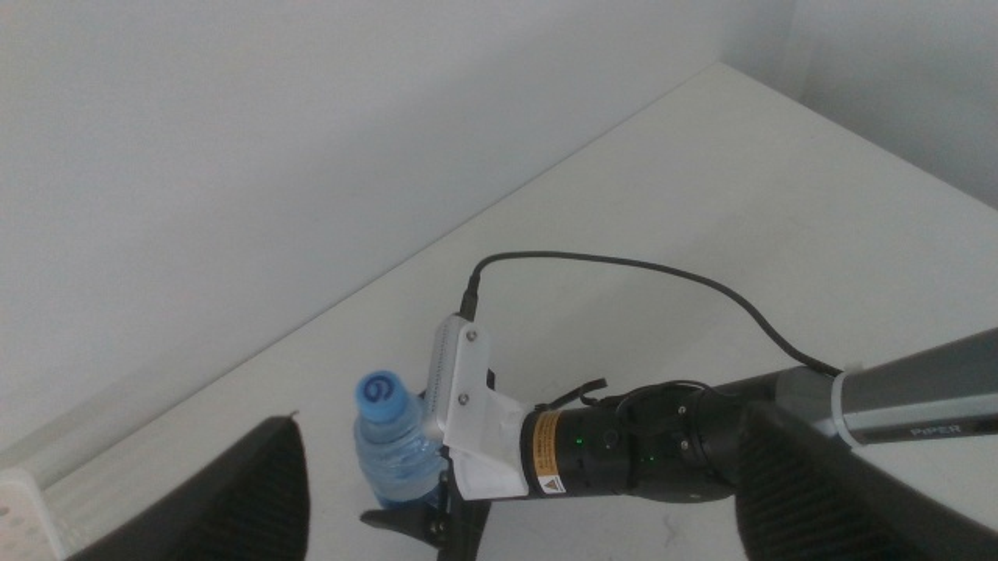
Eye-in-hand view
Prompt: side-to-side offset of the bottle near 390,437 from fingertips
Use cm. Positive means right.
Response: -7.1

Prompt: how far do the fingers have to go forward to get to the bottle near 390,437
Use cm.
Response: 27.5

